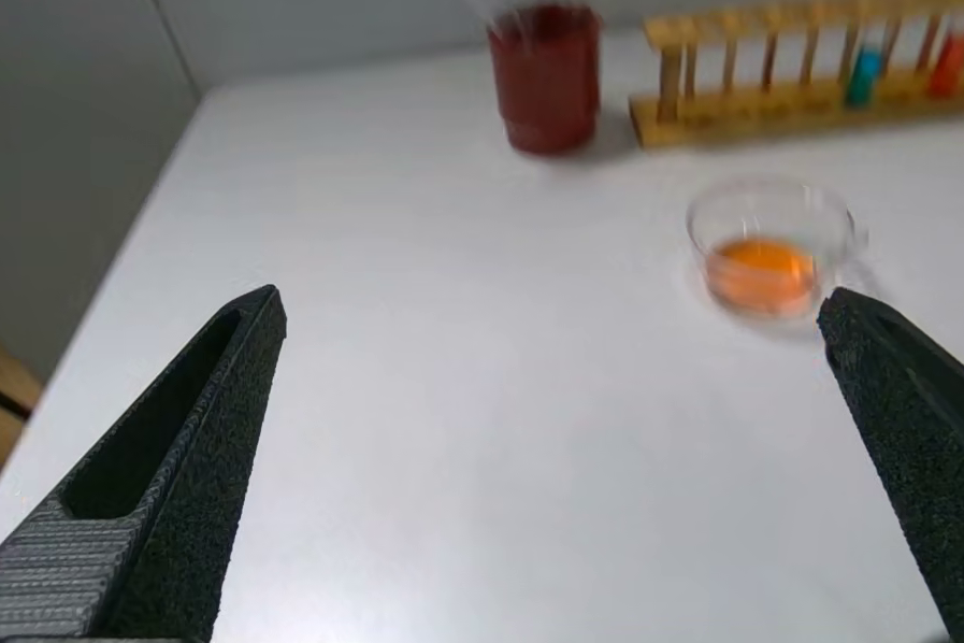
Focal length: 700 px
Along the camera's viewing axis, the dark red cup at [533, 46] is 46.0 centimetres out.
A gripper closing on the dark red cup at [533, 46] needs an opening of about 7.1 centimetres.
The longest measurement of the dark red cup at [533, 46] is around 11.1 centimetres.
